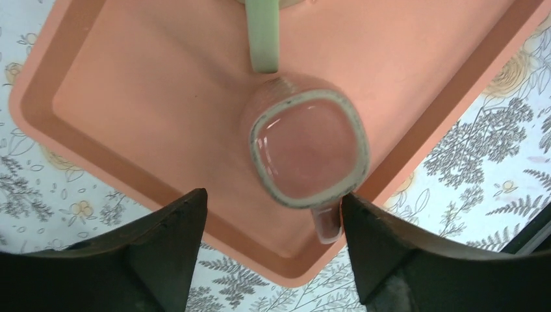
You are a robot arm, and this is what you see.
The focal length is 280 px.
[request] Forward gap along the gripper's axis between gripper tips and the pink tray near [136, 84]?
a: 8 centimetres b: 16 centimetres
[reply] a
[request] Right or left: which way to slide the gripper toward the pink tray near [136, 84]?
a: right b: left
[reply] b
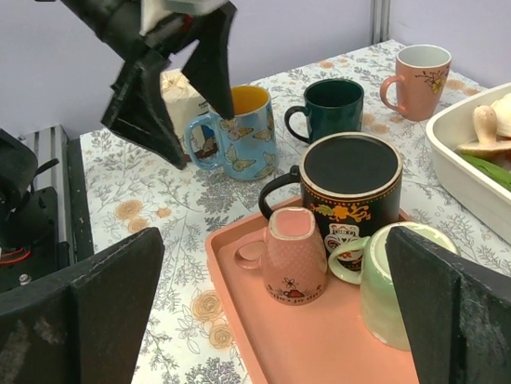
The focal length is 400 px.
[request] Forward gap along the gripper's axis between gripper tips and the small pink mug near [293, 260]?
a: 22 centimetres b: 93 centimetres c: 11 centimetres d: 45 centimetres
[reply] c
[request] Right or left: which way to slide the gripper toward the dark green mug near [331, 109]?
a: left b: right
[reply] b
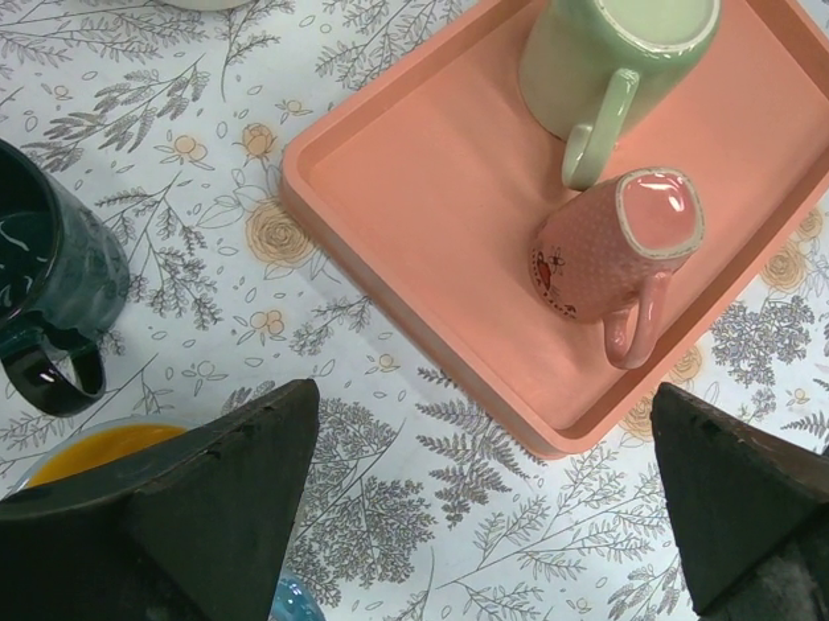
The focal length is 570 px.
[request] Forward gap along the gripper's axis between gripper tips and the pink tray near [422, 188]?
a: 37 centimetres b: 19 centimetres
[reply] b
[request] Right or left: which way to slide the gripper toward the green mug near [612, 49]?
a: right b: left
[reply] a
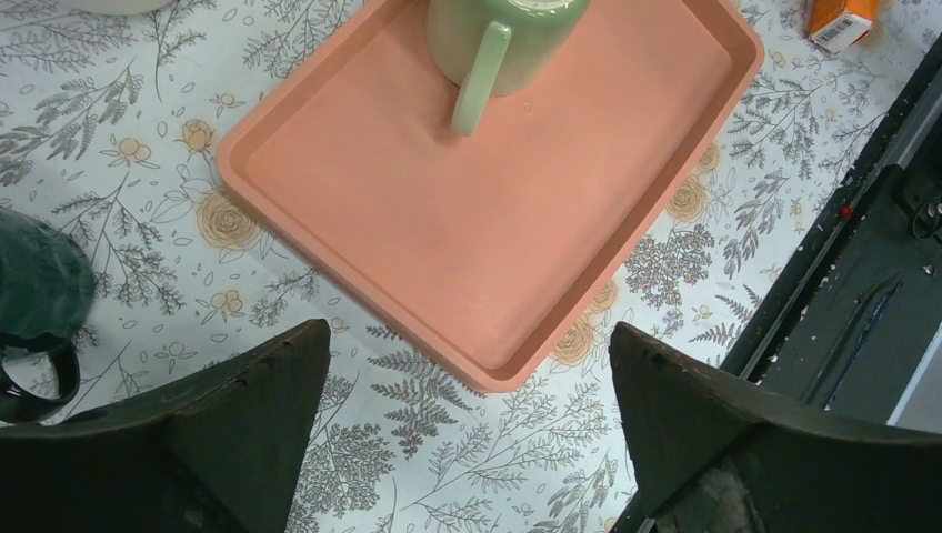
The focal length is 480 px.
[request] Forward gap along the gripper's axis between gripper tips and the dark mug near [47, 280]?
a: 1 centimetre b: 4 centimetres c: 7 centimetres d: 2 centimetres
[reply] c
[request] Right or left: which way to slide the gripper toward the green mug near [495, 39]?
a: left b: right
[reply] b
